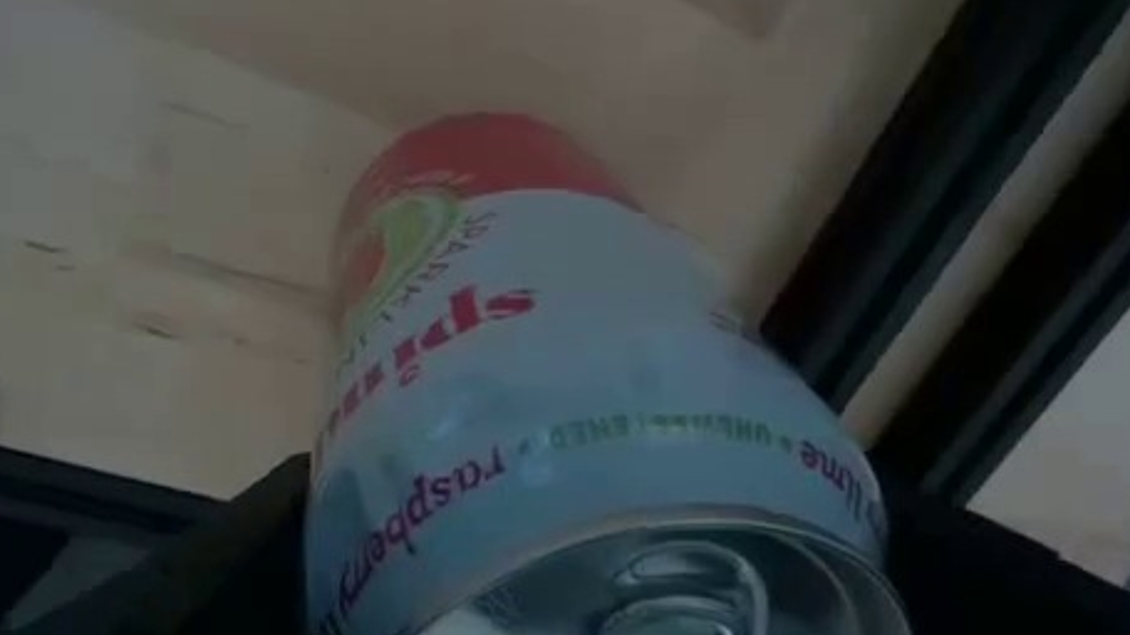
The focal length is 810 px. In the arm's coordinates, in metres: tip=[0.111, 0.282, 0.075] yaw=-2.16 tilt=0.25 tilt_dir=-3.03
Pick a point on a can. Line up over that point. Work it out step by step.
Can: pixel (605, 616)
Spot straight below the gripper: (570, 483)
Gap right in the picture ≈ -0.006 m, ignoring height (the point only appears right of the landing spot because of the viewpoint)
Gap up in the picture ≈ 0.013 m, ignoring height (the point only appears below the landing spot because of the viewpoint)
Picture right, in the arm's axes = (cos(yaw), sin(yaw)) = (cos(-2.16), sin(-2.16)) = (-0.556, -0.831)
Picture up, in the arm's axes = (-sin(yaw), cos(yaw)) = (0.831, -0.556)
Move = gap right * picture right + gap up * picture up = -0.006 * (-0.556, -0.831) + 0.013 * (0.831, -0.556) = (0.014, -0.002) m
Target = tip + move = (0.111, 0.282) + (0.014, -0.002) = (0.125, 0.280) m
Distance to move = sqrt(0.014^2 + (-0.002)^2) = 0.014 m
Already lined up (within 0.02 m)? 0.014 < 0.02, so yes
